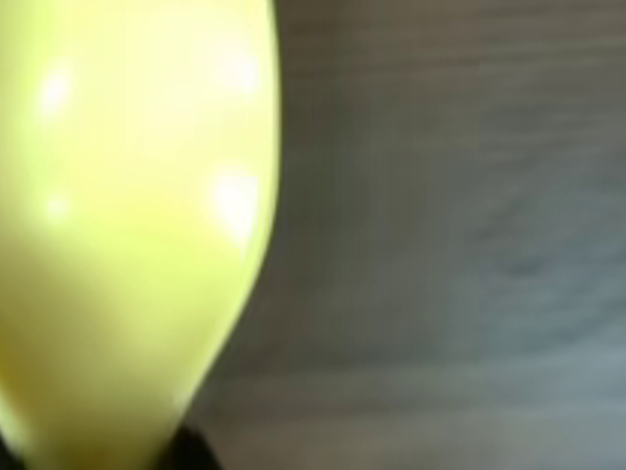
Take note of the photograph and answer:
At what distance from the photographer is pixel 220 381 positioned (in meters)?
0.111

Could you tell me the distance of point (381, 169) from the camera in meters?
0.104

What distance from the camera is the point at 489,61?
0.101m

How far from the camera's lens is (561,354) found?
0.117m

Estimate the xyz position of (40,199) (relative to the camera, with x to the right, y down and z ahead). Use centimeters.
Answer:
(-2.4, -0.3, 8.5)

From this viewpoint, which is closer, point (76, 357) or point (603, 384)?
point (76, 357)

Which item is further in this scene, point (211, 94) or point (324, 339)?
point (324, 339)

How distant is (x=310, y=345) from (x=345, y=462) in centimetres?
1.6

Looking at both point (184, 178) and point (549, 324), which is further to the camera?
point (549, 324)

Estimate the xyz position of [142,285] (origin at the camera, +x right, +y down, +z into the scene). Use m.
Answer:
(-0.015, 0.005, 0.088)

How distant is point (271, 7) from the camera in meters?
0.086

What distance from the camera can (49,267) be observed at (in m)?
0.086

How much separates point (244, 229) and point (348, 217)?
0.019m

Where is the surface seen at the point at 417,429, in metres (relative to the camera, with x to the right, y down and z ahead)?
(0.011, 0.021, 0.118)

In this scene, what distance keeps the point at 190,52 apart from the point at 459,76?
0.030 meters

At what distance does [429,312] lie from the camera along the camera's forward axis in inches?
4.40

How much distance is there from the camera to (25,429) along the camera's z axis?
8.6 cm

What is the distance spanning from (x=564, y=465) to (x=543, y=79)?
46 millimetres

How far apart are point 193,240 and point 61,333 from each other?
0.048ft

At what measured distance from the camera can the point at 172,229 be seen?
0.088m
